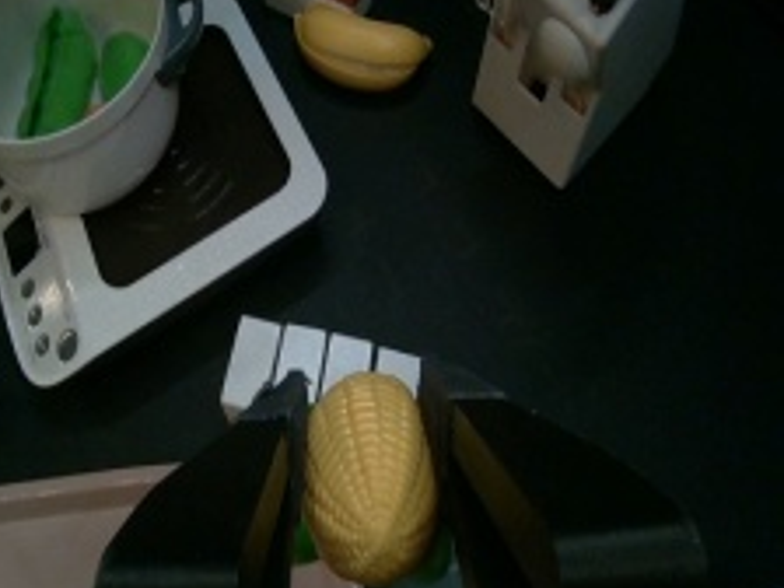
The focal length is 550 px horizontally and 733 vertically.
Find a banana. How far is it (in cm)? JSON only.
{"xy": [351, 50], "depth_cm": 33.8}
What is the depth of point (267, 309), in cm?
30.0
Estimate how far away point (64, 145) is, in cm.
24.5
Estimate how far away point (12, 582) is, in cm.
24.9
